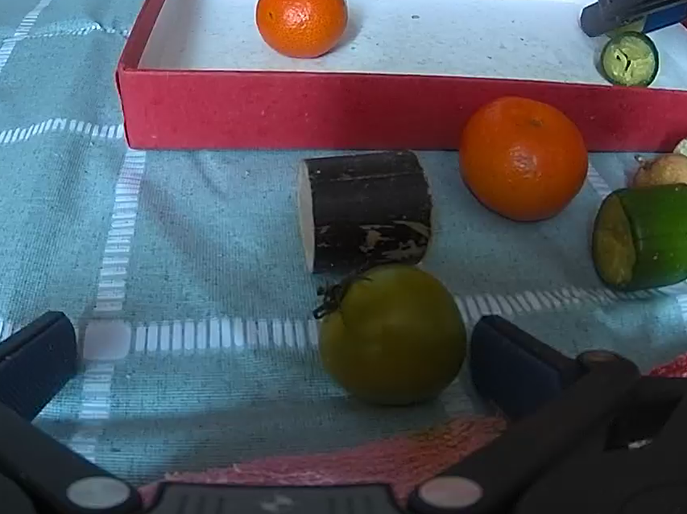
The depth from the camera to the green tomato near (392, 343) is 0.125 m.
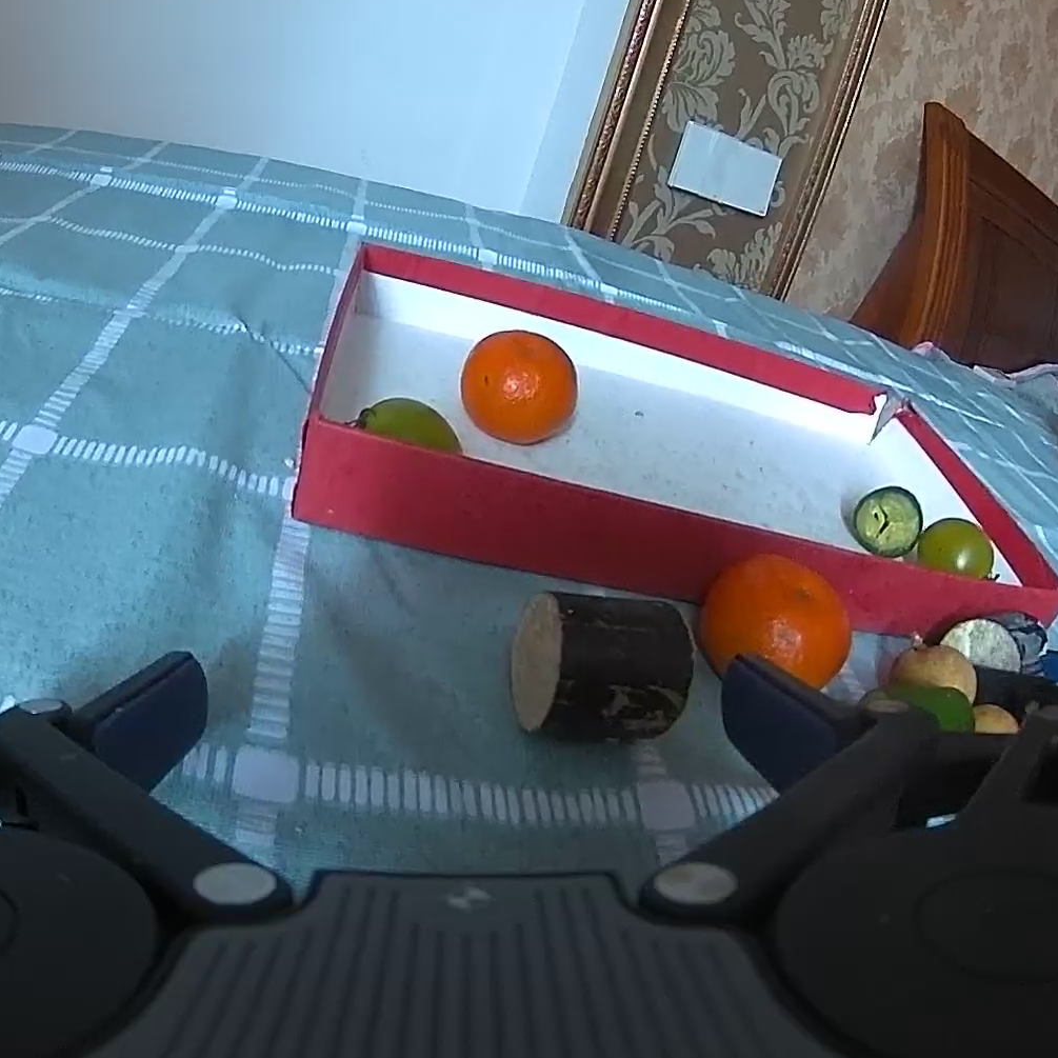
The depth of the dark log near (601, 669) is 0.165 m.
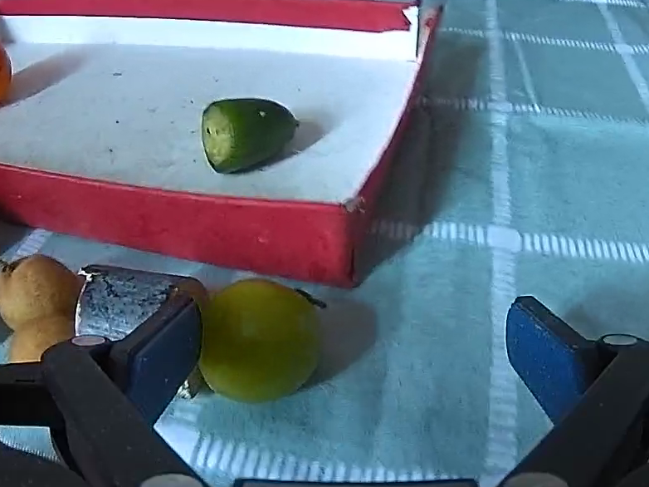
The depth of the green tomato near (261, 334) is 0.151 m.
